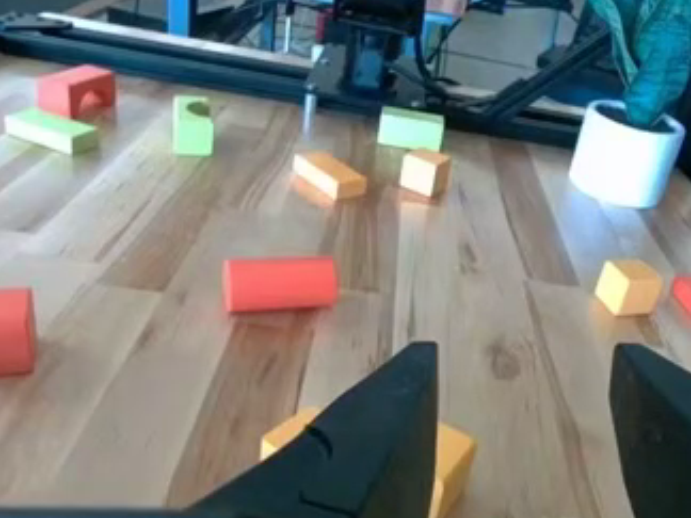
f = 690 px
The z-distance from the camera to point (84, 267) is 437 mm.
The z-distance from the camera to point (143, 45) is 802 mm.
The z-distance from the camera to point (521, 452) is 332 mm.
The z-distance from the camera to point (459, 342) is 409 mm.
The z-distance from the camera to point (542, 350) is 407 mm.
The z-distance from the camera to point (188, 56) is 792 mm.
